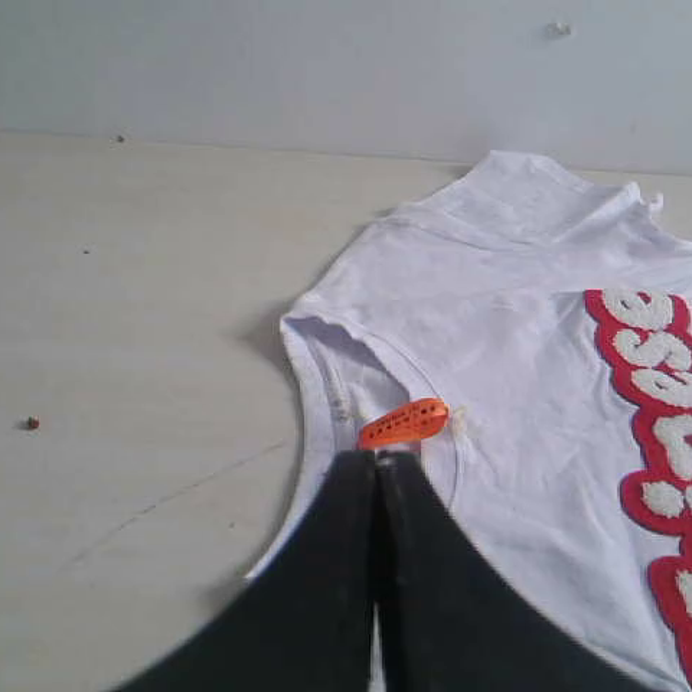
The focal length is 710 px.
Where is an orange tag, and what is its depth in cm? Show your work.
Location: (404, 423)
Opposite edges: (357, 440), (450, 409)
Apparent span = √((450 - 357)² + (440 - 409)²) = 98 px
Physical span ≈ 4.9 cm
Distance = focal length · physical span / apparent span = 710 · 4.9 / 98 = 35.5 cm
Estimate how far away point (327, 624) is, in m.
0.069
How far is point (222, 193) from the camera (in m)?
0.589
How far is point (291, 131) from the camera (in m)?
0.660
